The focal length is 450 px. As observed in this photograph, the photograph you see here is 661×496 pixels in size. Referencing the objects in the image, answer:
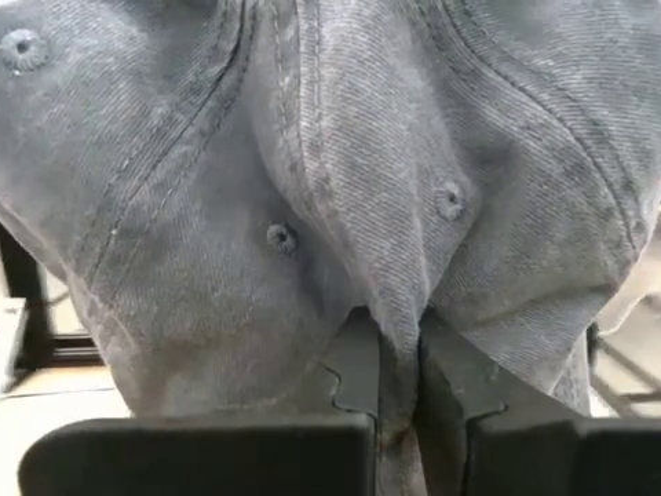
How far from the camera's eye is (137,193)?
97 mm

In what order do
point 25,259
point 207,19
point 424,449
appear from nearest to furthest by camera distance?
1. point 424,449
2. point 207,19
3. point 25,259

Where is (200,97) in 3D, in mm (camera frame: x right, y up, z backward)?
(-29, 34, -101)

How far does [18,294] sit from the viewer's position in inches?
24.25

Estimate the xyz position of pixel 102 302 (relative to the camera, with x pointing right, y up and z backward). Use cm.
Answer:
(-5.2, -1.2, -10.3)

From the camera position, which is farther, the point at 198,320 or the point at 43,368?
the point at 43,368

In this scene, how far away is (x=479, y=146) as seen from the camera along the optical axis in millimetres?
98

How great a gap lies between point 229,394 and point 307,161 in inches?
2.37

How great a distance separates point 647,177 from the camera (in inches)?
3.84

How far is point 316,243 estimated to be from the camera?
10.1 centimetres

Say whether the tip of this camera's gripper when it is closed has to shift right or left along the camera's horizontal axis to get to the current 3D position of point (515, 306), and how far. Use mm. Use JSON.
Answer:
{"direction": "right", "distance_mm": 28}

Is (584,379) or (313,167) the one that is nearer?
(313,167)

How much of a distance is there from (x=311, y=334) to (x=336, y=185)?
3.8 centimetres

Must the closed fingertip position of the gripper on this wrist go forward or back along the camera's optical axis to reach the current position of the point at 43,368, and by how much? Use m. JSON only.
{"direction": "forward", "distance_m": 0.537}

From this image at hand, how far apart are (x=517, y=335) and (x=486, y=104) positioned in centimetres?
5.3

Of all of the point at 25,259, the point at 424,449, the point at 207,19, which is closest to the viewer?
the point at 424,449

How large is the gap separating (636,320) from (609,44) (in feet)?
10.241

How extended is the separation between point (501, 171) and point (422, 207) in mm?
21

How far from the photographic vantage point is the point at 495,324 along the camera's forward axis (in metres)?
0.103

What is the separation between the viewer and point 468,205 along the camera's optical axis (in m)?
0.099

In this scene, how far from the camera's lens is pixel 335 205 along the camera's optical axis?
0.085 meters

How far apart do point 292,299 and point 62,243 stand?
0.053 metres

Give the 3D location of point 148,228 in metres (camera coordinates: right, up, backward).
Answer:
(-0.040, 0.004, -0.098)

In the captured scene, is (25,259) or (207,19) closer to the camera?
(207,19)

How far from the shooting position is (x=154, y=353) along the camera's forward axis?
10.6cm

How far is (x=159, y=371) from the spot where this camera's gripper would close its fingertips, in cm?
5.7

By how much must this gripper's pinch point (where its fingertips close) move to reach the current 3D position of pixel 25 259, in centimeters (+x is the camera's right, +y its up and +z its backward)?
(-42.7, 0.3, -50.1)
